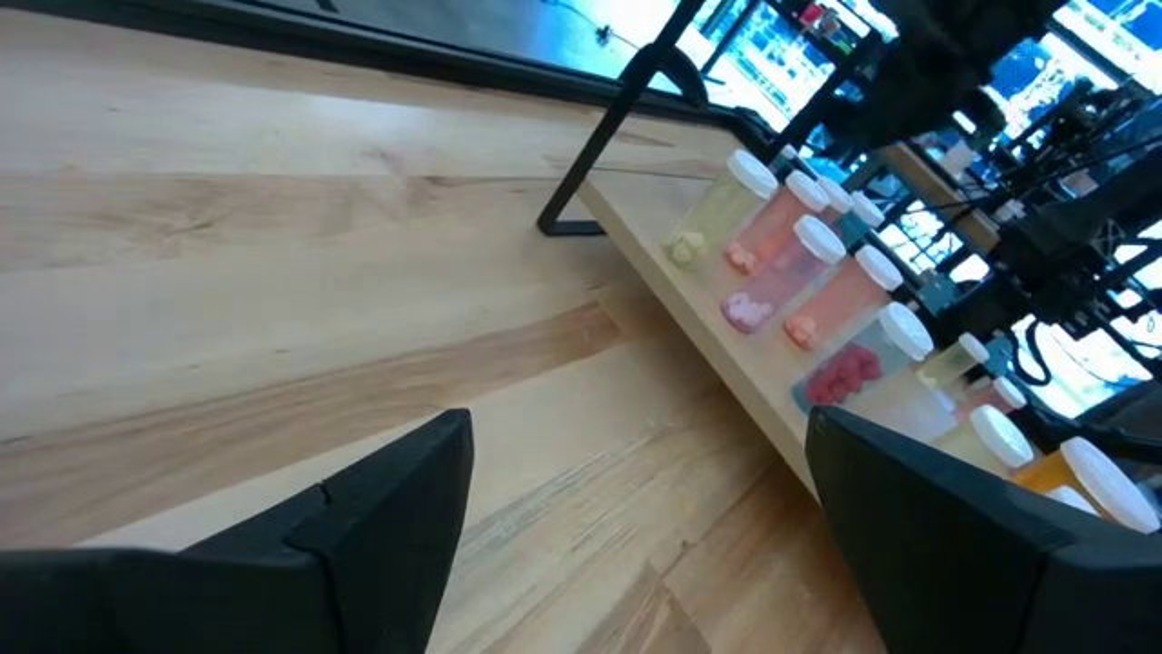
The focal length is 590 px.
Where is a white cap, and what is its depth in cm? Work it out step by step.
Position in the image: (874, 262)
Edge pixels: (860, 249), (897, 286)
Apparent size = √((897 - 860)² + (286 - 249)²) = 52 px
True size ≈ 2.6 cm
Distance from the camera = focal length × true size / apparent size = 590 × 2.6 / 52 = 29.5 cm
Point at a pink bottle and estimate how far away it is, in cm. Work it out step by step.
Position in the image: (801, 260)
Edge pixels: (726, 318), (830, 230)
Apparent size = √((830 - 726)² + (318 - 230)²) = 136 px
True size ≈ 6.4 cm
Distance from the camera = focal length × true size / apparent size = 590 × 6.4 / 136 = 27.8 cm
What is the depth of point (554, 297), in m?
0.306
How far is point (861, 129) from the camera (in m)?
0.505
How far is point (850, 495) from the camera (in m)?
0.091
